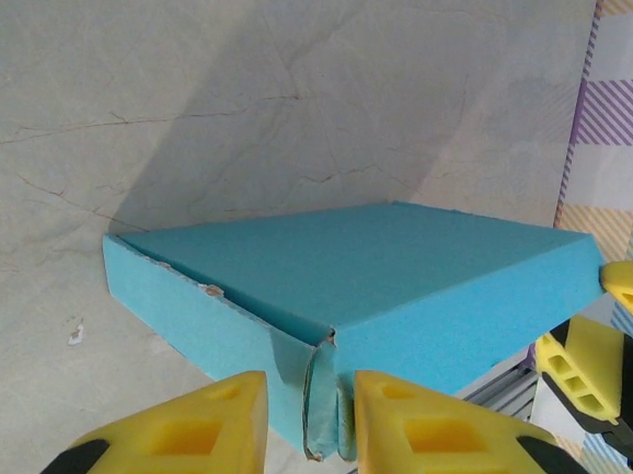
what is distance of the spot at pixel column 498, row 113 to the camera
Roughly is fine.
16 in
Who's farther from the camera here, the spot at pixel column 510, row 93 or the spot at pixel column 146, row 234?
the spot at pixel column 510, row 93
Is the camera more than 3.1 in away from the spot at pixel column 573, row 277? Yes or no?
yes
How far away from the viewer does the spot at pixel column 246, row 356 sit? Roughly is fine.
4 in
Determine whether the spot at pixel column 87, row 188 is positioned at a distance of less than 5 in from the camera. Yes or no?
no
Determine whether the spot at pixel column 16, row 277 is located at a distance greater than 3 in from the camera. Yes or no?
yes
